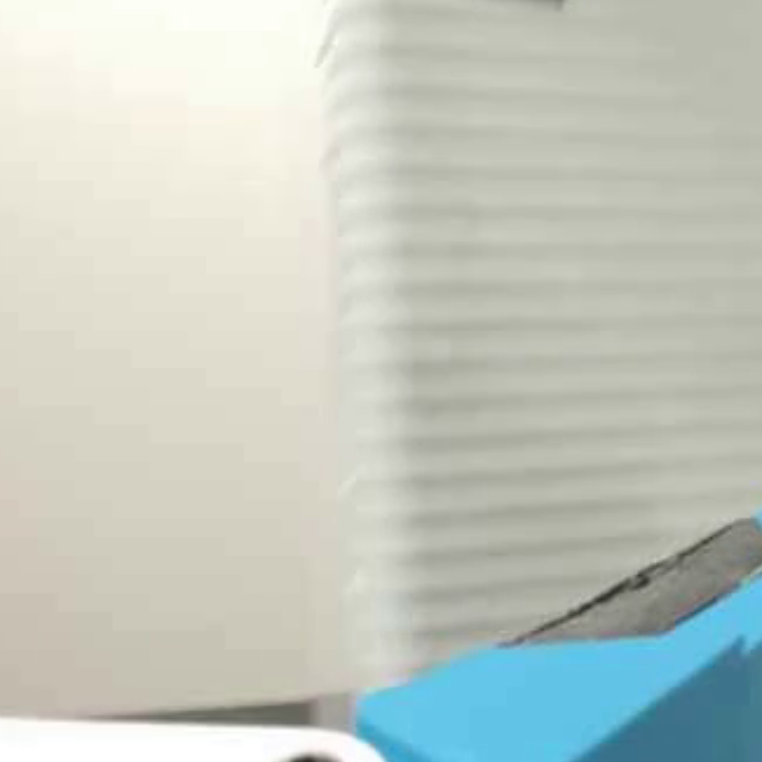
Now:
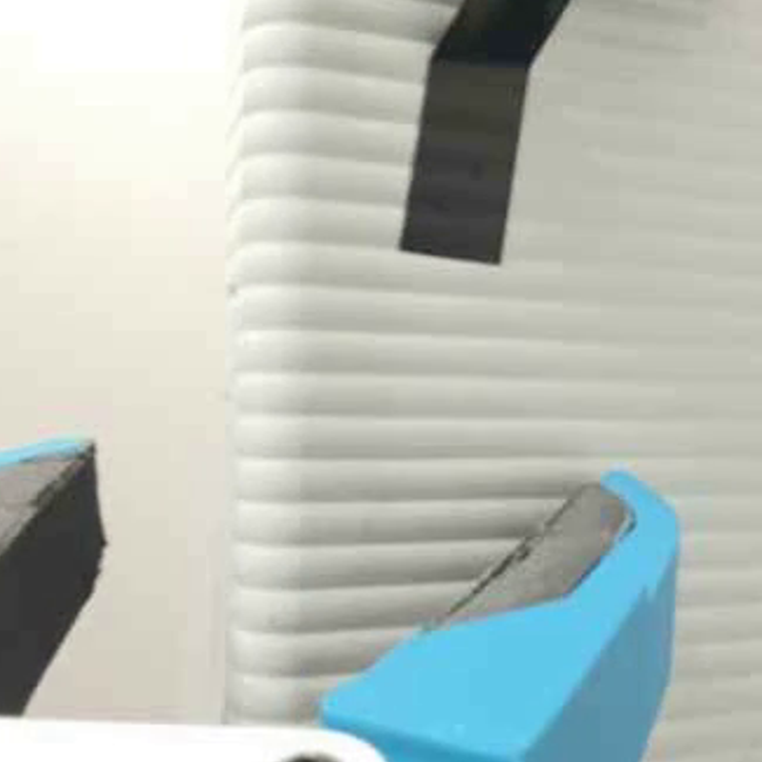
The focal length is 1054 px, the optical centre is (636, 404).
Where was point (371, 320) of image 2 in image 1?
[451, 45]
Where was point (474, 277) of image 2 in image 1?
[544, 7]
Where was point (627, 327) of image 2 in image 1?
[691, 59]
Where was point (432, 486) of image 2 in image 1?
[513, 205]
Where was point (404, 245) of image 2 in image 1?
out of view
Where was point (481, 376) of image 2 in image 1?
[555, 102]
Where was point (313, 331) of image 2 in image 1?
[398, 54]
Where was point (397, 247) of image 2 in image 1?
out of view
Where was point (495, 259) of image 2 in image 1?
out of view
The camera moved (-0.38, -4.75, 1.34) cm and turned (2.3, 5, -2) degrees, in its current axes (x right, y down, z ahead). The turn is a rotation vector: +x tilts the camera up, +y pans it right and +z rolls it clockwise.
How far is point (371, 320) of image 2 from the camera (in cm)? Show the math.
In image 1: (451, 45)
Lens distortion: small
Corrected for the turn = (451, 45) rotated by (-2.3, -5, 2) degrees = (370, 78)
Parallax in y = 78 - 320 = -242 px
Pixels from centre = 78 - 404 = -326 px
Depth = (focal length * move down - pixels from centre * move ahead) / parallax = (1054 * (-4.75) - (-326) * 1.34) / (-242) = (-5006.5 - (-436.84)) / (-242) = -4569.66 / (-242) = 18.9 cm
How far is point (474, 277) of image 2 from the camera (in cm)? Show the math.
In image 1: (544, 7)
Lens distortion: small
Corrected for the turn = (544, 7) rotated by (-2.3, -5, 2) degrees = (466, 46)
Parallax in y = 46 - 277 = -231 px
Pixels from centre = 46 - 404 = -358 px
Depth = (focal length * move down - pixels from centre * move ahead) / parallax = (1054 * (-4.75) - (-358) * 1.34) / (-231) = (-5006.5 - (-479.72)) / (-231) = -4526.78 / (-231) = 19.6 cm
